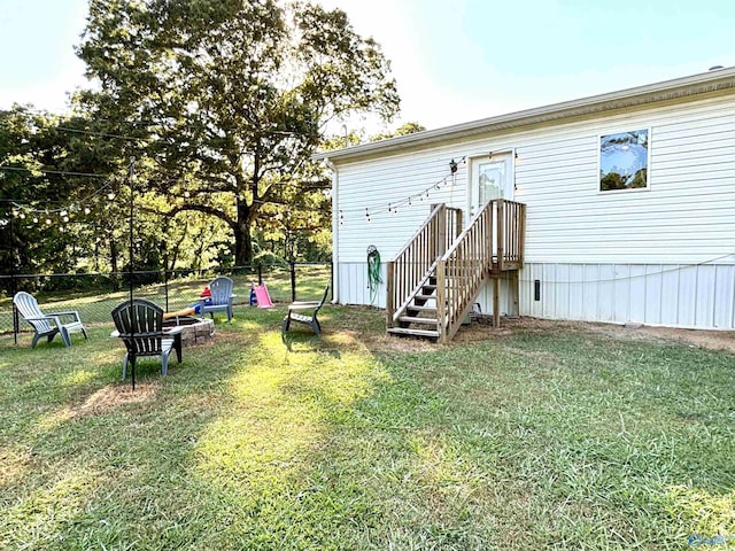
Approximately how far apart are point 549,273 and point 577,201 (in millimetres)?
1366

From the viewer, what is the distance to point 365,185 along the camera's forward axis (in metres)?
10.1

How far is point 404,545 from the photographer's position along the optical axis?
1.97 meters

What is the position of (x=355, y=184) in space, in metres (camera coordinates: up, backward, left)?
(2.23, -10.26, 0.29)

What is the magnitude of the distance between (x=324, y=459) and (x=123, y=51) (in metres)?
18.9

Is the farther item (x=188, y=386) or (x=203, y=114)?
(x=203, y=114)

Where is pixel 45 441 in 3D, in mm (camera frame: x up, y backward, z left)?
(-1231, -3115, 2389)

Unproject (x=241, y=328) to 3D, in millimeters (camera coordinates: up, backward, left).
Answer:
(-964, -7582, 2270)

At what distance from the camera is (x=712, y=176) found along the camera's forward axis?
628 centimetres

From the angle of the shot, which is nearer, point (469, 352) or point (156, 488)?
point (156, 488)

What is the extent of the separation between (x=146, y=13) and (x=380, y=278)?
14.3m

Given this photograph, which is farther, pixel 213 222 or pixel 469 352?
pixel 213 222

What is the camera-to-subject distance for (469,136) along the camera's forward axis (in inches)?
330

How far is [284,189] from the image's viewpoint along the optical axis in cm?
1925

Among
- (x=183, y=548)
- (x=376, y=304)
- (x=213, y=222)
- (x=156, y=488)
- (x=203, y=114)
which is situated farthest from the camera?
(x=213, y=222)

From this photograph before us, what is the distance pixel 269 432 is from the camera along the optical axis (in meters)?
3.18

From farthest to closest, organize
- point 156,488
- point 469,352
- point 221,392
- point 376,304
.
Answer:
point 376,304 → point 469,352 → point 221,392 → point 156,488

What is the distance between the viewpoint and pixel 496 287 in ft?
24.3

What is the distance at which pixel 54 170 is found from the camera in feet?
50.3

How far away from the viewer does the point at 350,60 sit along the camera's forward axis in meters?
18.7

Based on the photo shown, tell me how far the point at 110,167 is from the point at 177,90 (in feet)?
13.4

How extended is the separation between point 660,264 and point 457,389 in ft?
15.8

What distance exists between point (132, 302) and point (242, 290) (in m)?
10.4
